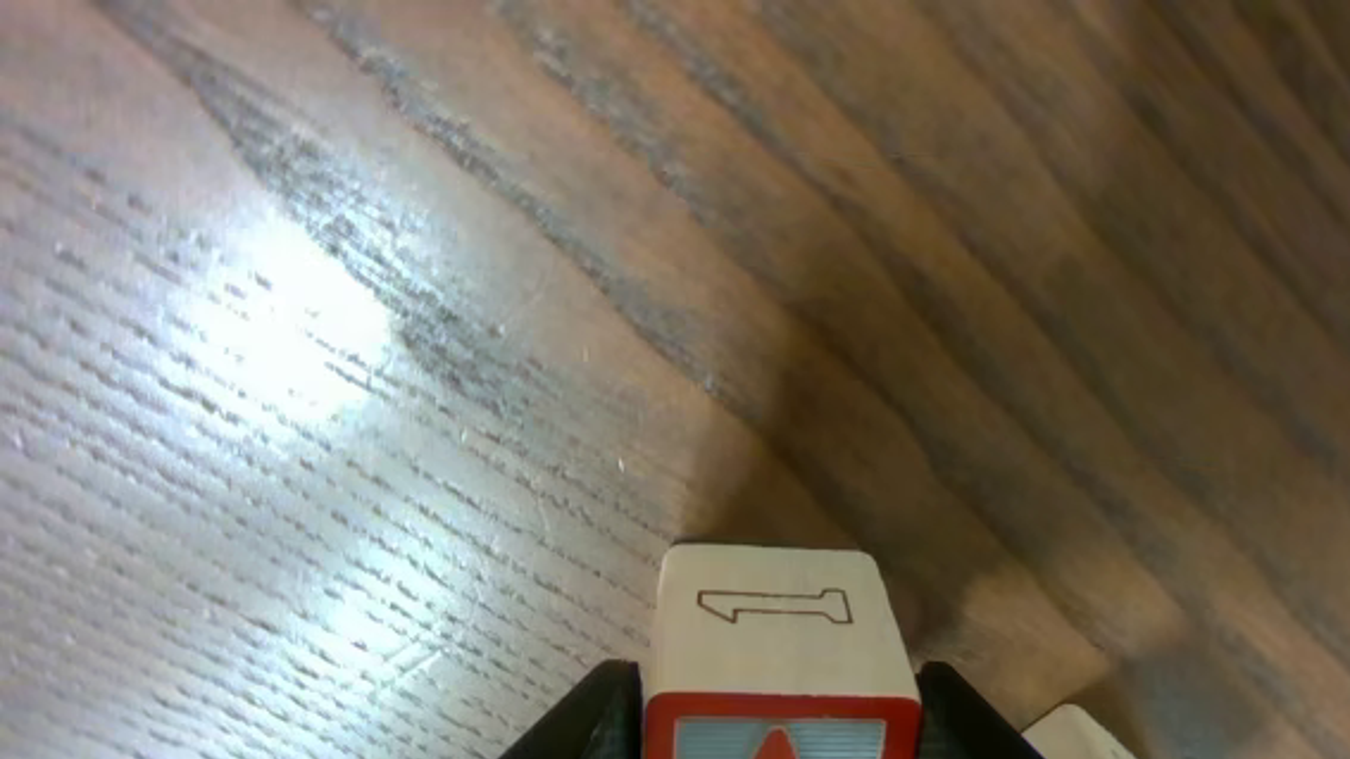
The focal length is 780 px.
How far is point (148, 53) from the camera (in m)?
0.081
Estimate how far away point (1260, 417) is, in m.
0.105
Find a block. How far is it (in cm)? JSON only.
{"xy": [779, 681], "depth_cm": 8.3}
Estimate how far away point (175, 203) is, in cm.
8.7
